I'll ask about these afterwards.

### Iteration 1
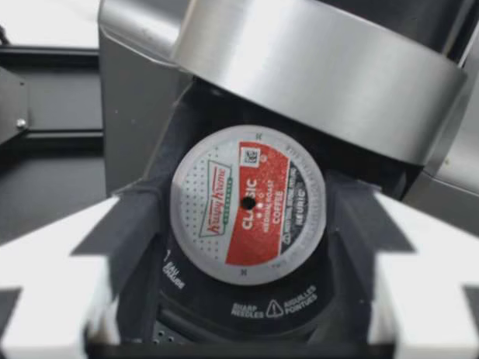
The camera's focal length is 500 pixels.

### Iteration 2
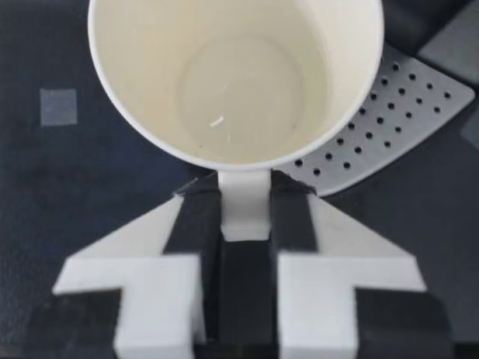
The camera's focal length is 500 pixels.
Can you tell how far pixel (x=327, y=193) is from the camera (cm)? Pixel (x=327, y=193) lies at roughly 22.5 centimeters from the camera.
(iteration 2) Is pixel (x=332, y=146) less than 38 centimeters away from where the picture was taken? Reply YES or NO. YES
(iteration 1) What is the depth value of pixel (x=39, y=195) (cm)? The scene depth at pixel (x=39, y=195) is 49.9 centimeters.
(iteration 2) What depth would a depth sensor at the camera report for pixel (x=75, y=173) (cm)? From where the picture was taken, pixel (x=75, y=173) is about 25.5 centimeters away.
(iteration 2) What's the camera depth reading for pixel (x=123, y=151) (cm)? Relative to the camera, pixel (x=123, y=151) sits at a depth of 25.7 centimeters.
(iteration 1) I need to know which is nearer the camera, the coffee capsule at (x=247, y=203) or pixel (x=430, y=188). For the coffee capsule at (x=247, y=203) versus pixel (x=430, y=188), closer to the camera is the coffee capsule at (x=247, y=203).
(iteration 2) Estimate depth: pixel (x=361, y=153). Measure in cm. Pixel (x=361, y=153) lies at roughly 22.8 centimeters from the camera.
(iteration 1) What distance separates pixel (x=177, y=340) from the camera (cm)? The distance between the lens and pixel (x=177, y=340) is 39.2 centimeters.
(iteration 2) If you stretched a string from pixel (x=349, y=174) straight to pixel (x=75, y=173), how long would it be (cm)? In the real scene, pixel (x=349, y=174) and pixel (x=75, y=173) are separated by 13.8 centimeters, point to point.
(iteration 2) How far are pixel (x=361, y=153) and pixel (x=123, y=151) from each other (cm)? The estimated distance from pixel (x=123, y=151) to pixel (x=361, y=153) is 12.0 centimeters.
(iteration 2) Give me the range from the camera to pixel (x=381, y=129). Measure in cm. The z-distance from the camera to pixel (x=381, y=129) is 22.9 centimeters.
